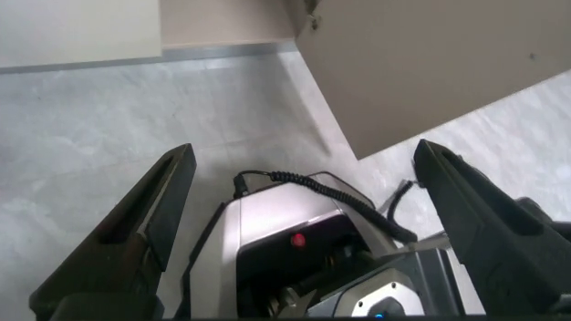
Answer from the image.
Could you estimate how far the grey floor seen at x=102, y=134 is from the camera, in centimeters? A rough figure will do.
73 centimeters

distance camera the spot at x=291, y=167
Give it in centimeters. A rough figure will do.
89 centimeters

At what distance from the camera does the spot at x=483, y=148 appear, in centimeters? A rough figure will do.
121 centimeters

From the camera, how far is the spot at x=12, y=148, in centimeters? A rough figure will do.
66 centimeters

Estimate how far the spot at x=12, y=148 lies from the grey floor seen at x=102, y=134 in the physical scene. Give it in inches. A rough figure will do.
7 inches

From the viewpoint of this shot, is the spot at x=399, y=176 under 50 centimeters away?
nope

